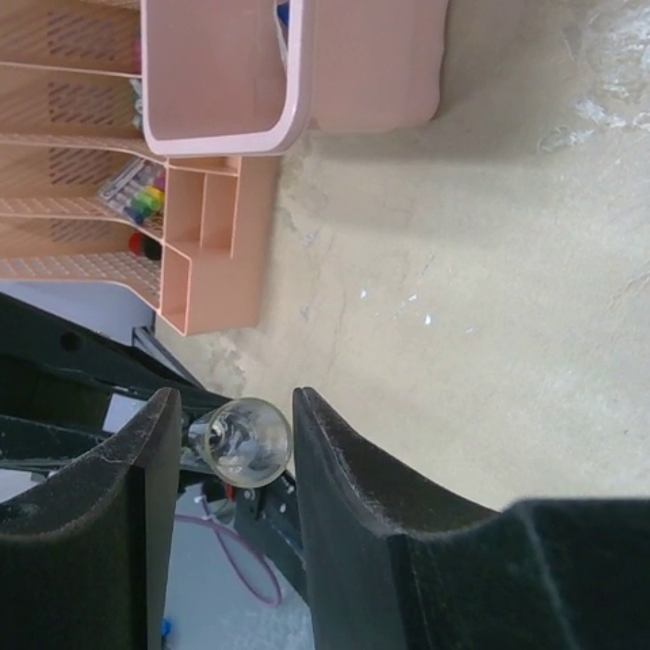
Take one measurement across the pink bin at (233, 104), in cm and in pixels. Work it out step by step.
Actual span ≈ 22.6 cm
Opposite edges: (144, 77), (438, 77)
Span in pixels = 438 − 144 = 294 px
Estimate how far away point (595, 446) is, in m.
0.349
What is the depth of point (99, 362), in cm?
24.5
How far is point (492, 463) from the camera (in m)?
0.413
